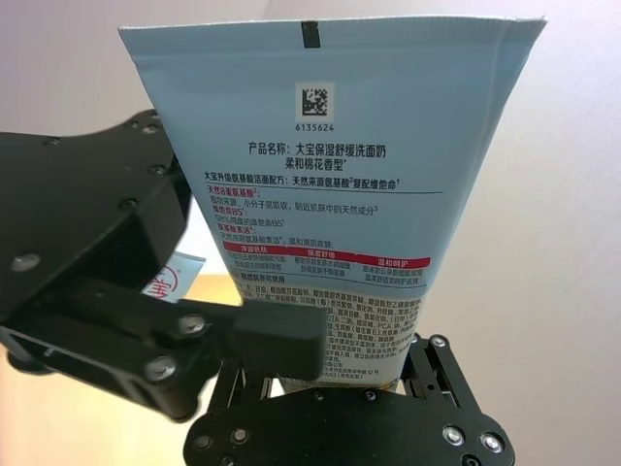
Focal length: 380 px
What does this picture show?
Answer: It shows a close view of a light blue tube covered in Chinese text, with black gripper parts around it.
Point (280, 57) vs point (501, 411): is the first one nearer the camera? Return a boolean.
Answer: true
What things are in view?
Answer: A light blue tube, black gripper parts, a partly hidden blue item with red markings, a tan surface and a pale wall.
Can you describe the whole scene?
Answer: A light blue squeeze tube with Chinese printing and a small square code stands upright at a black mechanical gripper. Another black jointed part with metal screws reaches in from the left, partly in front of the tube. Behind them are a pale wall and a tan surface, with a bit of something light blue with red markings on the left.
